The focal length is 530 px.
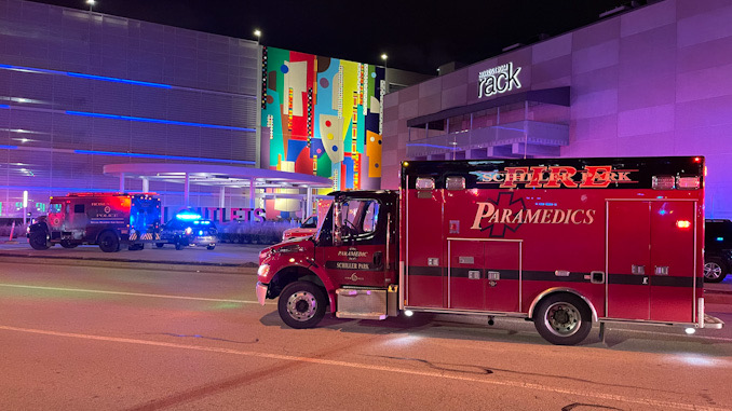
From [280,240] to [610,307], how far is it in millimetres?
24524

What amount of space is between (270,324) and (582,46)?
27997 millimetres

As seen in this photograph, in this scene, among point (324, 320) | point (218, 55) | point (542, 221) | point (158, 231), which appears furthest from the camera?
point (218, 55)

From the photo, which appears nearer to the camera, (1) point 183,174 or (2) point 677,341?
(2) point 677,341

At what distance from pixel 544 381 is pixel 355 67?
55948 millimetres

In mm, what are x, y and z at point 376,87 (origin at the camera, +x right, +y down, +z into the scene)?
(1169, -13414, 60219)

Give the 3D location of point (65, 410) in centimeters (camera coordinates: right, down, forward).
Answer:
(-280, 191, 493)

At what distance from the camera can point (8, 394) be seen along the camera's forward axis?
537cm

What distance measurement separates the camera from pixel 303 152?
2211 inches

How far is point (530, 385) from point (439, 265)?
8.70 feet

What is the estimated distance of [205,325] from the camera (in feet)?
29.2

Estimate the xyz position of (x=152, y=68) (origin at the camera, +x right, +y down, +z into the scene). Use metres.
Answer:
(-19.55, -12.57, 48.44)

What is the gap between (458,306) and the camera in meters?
8.16

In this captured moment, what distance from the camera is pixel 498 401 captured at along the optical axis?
209 inches

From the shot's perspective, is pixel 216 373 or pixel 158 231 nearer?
pixel 216 373

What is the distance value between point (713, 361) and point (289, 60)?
5322 cm

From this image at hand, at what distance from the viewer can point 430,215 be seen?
8281mm

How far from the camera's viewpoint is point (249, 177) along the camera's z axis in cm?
3716

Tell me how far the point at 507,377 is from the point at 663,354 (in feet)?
9.35

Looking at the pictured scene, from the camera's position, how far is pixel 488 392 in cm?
562

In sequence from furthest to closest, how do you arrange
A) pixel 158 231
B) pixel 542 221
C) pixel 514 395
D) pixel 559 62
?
pixel 559 62, pixel 158 231, pixel 542 221, pixel 514 395

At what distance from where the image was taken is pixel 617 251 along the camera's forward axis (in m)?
7.61

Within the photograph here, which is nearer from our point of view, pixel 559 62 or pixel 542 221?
pixel 542 221
